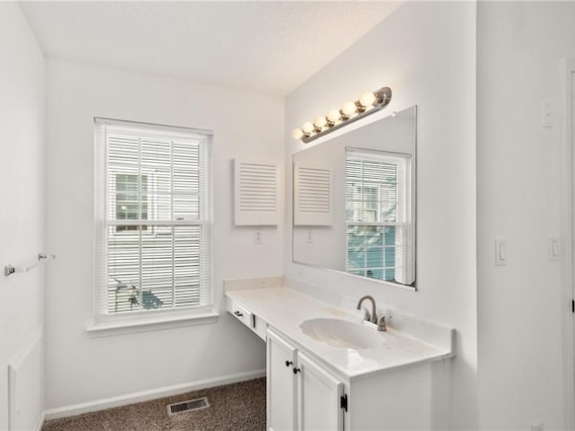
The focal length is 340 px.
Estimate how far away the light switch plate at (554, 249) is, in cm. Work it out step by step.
Edge pixels: (554, 236), (554, 260)
True size ~ 11.2 cm
Apparent size = 260 - 236 = 24 px
Depth = focal length * true size / apparent size = 340 * 11.2 / 24 = 158.7 cm
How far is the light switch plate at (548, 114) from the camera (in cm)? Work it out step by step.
Edge pixels: (547, 101), (547, 128)
True size ~ 12.0 cm
Apparent size = 128 - 101 = 27 px
Depth = focal length * true size / apparent size = 340 * 12.0 / 27 = 151.1 cm
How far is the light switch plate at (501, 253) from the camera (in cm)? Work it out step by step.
Edge pixels: (500, 238), (500, 265)
True size ~ 11.5 cm
Apparent size = 265 - 238 = 27 px
Depth = focal length * true size / apparent size = 340 * 11.5 / 27 = 144.8 cm
